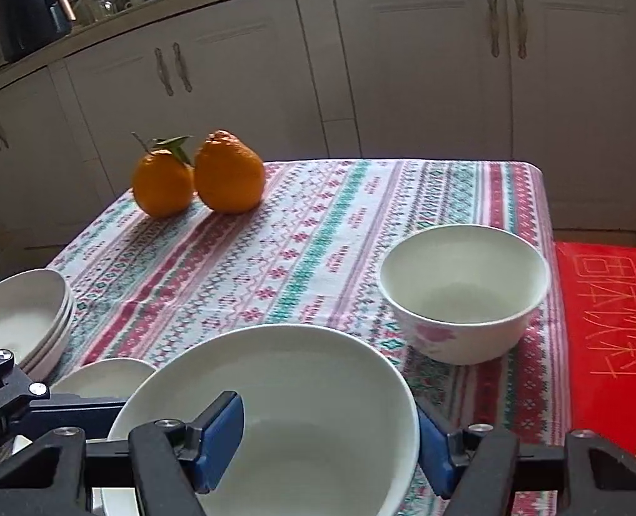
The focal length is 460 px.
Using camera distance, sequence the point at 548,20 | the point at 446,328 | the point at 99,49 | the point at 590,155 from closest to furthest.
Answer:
1. the point at 446,328
2. the point at 548,20
3. the point at 590,155
4. the point at 99,49

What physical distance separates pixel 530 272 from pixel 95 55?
1.312 metres

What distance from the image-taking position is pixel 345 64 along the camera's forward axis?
3.412ft

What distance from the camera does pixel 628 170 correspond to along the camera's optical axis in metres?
0.972

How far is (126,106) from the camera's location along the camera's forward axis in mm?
1238

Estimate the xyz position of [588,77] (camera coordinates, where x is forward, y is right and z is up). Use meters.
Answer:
(0.884, 0.614, 0.428)

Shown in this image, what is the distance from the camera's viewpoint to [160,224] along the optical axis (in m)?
0.545

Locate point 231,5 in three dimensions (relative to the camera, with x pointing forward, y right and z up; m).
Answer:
(1.005, -0.210, 0.618)

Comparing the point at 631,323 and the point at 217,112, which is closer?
the point at 631,323

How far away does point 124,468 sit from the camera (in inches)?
3.39

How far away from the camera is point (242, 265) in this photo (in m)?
0.436

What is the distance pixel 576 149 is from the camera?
3.259ft

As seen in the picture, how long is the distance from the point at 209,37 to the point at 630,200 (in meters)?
1.151

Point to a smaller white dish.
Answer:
[103,378]

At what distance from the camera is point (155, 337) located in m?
0.370

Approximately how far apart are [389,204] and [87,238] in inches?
14.94

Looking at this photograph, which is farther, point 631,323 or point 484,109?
point 484,109

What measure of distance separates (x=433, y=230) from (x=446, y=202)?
15.1cm
